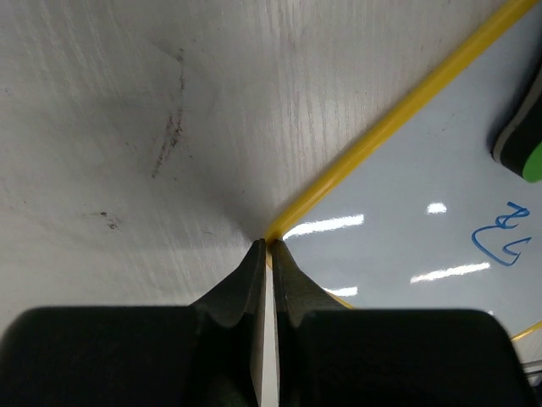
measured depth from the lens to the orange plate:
Not in this picture.
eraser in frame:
Yes.
